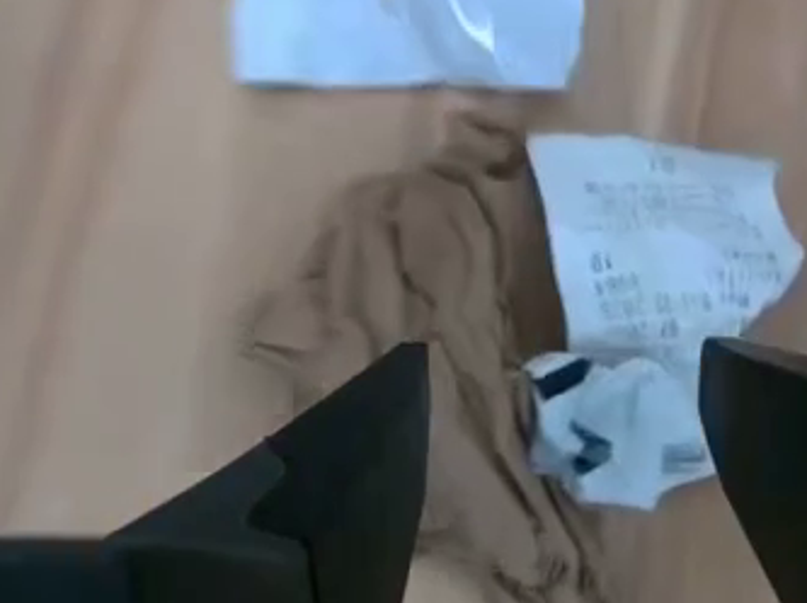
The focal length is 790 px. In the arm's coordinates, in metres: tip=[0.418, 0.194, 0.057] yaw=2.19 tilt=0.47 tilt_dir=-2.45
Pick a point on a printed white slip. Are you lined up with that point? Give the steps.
Printed white slip: at (655, 255)
Going straight down, the gripper lands at: (556, 359)
Offset right in the picture ≈ 0.020 m
Offset up in the picture ≈ 0.020 m
Picture right, in the arm's axes = (cos(yaw), sin(yaw)) = (cos(2.19), sin(2.19)) = (-0.580, 0.814)
Picture up, in the arm's axes = (-sin(yaw), cos(yaw)) = (-0.814, -0.580)
Move = offset right × picture right + offset up × picture up = 0.020 × (-0.580, 0.814) + 0.020 × (-0.814, -0.580) = (-0.028, 0.005) m
Goal = tip + move = (0.418, 0.194) + (-0.028, 0.005) = (0.390, 0.199) m
Length of the move = √((-0.028)² + 0.005²) = 0.028 m
Lined up (within 0.02 m)? 0.028 ≥ 0.02, so no
